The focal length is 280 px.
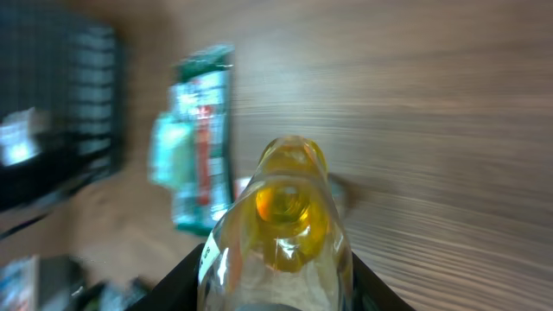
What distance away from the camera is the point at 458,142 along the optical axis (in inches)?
9.79

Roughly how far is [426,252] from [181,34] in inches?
19.24

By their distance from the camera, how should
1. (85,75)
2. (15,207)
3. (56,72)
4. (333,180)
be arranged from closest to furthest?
(333,180) → (15,207) → (56,72) → (85,75)

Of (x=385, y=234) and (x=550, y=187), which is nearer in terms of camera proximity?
(x=550, y=187)

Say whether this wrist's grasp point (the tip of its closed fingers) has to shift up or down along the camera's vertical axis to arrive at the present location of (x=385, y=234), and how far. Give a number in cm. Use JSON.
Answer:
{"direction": "down", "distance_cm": 4.7}

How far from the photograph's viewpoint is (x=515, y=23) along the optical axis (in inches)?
8.80

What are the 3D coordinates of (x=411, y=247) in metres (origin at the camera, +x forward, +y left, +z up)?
(0.274, -0.136, -0.091)

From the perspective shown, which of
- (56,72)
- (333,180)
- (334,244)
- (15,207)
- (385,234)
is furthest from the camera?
(56,72)

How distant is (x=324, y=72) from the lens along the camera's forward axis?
0.33 metres

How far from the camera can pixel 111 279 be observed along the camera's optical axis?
0.68m

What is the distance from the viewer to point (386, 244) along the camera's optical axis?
0.29m

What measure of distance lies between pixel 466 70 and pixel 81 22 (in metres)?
0.64

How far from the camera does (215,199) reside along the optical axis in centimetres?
42.0

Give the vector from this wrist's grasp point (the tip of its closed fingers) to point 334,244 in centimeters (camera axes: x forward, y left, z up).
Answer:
(-0.9, -1.9, 0.7)

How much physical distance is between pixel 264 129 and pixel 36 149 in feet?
1.02

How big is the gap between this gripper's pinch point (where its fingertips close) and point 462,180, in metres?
0.23

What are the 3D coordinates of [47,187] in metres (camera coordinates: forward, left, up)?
(0.381, 0.311, -0.045)

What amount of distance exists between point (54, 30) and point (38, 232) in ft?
1.97

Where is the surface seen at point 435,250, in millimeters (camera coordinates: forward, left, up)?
(262, -152, -90)

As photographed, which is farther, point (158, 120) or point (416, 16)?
point (158, 120)

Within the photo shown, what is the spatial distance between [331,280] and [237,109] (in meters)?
0.36

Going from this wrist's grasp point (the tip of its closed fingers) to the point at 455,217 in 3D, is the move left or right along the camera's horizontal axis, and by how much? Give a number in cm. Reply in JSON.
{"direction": "right", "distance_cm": 16.5}

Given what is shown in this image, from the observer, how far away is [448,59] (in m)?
0.25

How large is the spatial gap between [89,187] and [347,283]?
85.6cm

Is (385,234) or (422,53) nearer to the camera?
(422,53)

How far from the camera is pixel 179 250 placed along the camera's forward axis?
50.9 cm

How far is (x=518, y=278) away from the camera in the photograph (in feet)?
0.74
